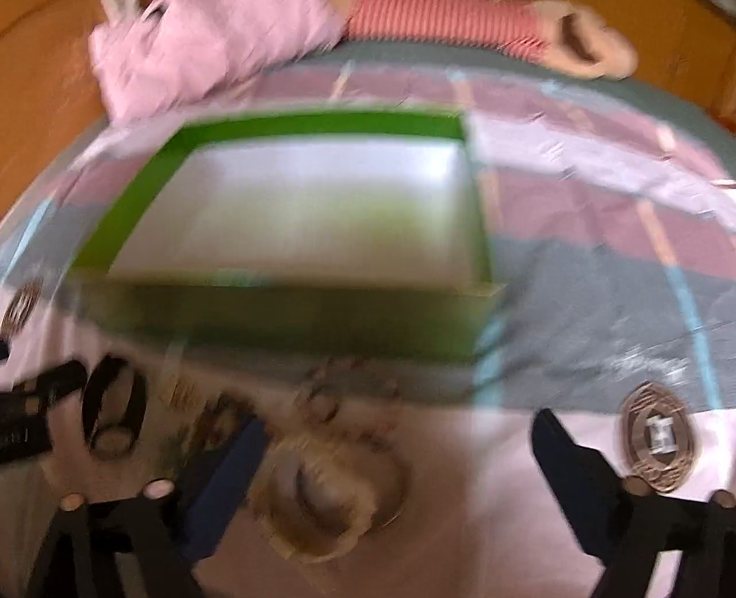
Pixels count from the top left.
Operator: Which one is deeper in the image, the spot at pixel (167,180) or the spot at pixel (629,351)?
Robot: The spot at pixel (167,180).
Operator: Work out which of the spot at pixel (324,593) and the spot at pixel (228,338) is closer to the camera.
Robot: The spot at pixel (324,593).
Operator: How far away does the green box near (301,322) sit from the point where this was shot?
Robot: Around 7.5in.
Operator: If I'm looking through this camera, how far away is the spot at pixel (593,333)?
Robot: Around 8.5in.
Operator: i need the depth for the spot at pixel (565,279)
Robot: Around 9.7in.
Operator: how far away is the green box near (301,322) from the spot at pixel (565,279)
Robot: Around 7.9in.
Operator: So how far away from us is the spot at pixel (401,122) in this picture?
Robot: Around 11.4in.
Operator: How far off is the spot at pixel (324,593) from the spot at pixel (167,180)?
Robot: Around 13.8in.
